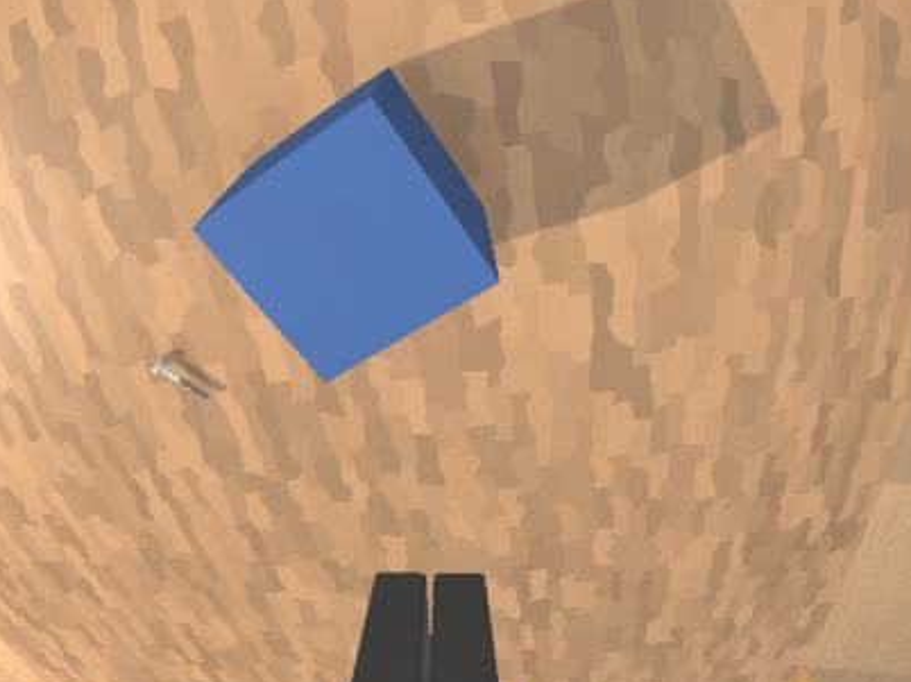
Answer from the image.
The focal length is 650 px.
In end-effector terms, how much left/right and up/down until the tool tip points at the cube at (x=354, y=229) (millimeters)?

Left by 23mm and up by 25mm

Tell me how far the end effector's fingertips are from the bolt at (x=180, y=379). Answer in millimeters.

193mm

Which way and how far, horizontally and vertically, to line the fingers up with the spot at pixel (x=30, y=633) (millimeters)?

Left by 306mm and down by 280mm

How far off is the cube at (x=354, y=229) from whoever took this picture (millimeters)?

162mm

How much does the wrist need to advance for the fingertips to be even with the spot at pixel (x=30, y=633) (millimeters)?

146mm

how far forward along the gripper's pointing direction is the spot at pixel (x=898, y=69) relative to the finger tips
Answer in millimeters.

162mm

